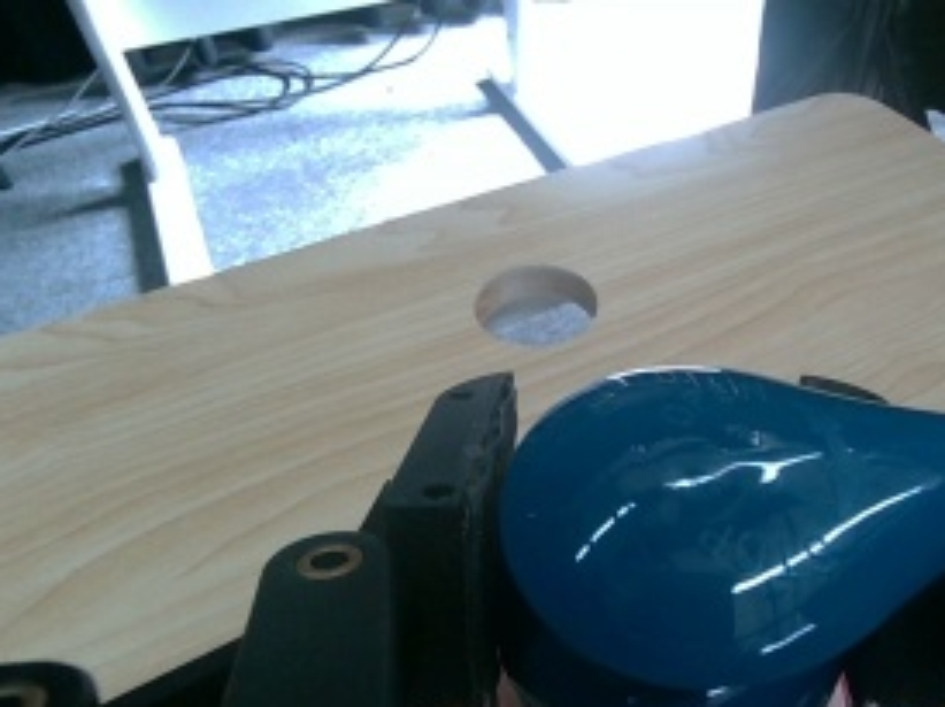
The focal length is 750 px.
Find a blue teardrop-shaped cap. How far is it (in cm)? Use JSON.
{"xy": [736, 508], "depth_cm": 7.3}
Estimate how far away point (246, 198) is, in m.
1.417
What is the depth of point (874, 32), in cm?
122.2
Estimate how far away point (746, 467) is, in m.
0.076
